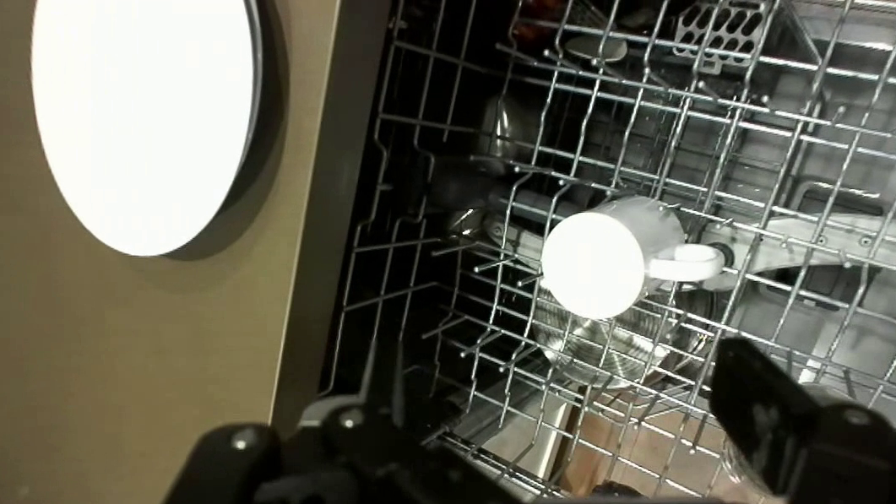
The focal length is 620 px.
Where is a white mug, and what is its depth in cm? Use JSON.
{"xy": [616, 250], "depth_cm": 44.4}
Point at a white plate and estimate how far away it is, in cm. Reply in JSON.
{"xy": [140, 62], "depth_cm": 36.0}
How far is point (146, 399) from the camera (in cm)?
44.0
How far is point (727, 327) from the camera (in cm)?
52.2
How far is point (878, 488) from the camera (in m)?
0.090
